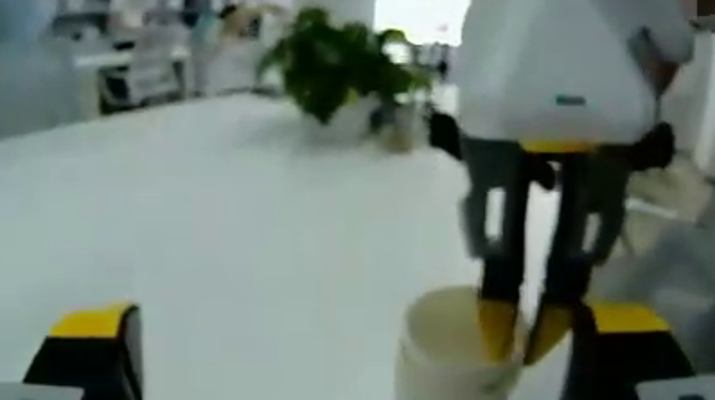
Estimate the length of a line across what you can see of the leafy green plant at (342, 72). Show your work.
True span ≈ 23.7 cm
Edge pixels: (306, 114), (377, 33)
Apparent span = √((377 − 306)² + (114 − 33)²) = 108 px
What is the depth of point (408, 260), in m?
0.449
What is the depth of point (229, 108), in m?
1.161
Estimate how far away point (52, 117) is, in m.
0.850
